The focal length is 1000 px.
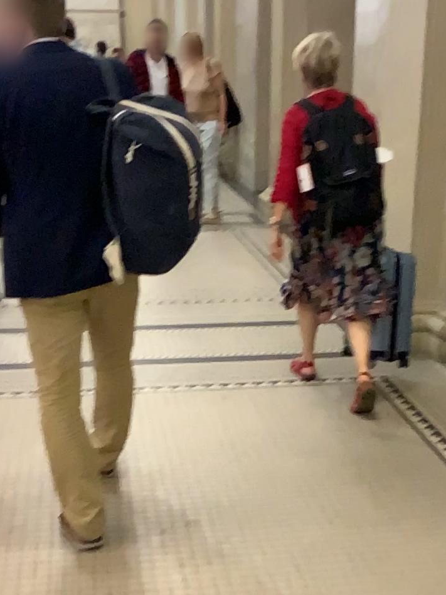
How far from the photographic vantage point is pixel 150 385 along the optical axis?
474cm

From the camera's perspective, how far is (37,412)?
403 centimetres

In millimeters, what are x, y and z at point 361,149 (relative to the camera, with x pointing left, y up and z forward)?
(-579, 613, 4237)

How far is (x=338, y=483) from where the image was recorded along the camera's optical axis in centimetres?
362

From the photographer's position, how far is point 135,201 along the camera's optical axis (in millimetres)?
2903

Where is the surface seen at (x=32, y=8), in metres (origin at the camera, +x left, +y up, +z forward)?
(0.55, 0.83, 3.01)

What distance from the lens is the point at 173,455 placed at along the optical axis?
3.87 m

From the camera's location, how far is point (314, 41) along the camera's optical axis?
4312mm

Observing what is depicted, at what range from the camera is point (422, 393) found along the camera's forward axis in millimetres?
4654

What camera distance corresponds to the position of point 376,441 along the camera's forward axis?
4044mm

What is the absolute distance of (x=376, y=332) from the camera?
4.46 metres

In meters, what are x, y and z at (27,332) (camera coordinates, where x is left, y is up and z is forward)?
(0.60, -0.11, 3.09)
